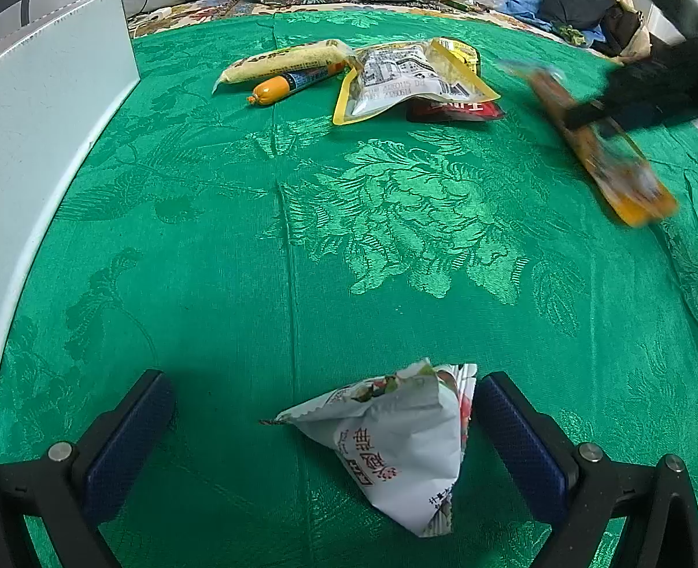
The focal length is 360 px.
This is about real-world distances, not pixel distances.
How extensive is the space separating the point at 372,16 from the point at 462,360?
45.9cm

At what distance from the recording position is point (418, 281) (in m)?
0.14

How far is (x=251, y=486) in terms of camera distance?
93 mm

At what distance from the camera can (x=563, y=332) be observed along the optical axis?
0.13 m

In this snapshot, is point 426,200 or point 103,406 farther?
point 426,200

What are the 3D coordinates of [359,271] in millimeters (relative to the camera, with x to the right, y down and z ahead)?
(4, -5, 141)

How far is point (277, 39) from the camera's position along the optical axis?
30.3 cm

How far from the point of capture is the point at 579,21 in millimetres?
788

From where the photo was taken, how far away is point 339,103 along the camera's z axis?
7.85 inches

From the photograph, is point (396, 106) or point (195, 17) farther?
point (195, 17)

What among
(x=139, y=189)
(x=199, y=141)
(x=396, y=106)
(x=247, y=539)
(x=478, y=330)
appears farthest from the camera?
(x=396, y=106)

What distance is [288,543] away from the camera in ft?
0.28

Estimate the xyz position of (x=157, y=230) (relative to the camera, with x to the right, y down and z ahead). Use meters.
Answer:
(-0.088, -0.025, 0.147)

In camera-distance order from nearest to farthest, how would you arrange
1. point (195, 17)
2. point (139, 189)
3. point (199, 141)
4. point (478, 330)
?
point (478, 330), point (139, 189), point (199, 141), point (195, 17)

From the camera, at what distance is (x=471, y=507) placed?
0.09 m

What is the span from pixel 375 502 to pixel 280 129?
0.634 ft

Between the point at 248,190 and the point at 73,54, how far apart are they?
166 millimetres

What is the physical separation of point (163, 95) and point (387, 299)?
24.2 cm

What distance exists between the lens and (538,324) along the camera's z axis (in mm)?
131

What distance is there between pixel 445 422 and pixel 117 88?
1.029 feet

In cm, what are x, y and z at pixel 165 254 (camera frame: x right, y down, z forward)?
(-7.9, -1.2, 14.0)

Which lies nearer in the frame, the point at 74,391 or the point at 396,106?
the point at 74,391

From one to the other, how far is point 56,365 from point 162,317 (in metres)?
0.05
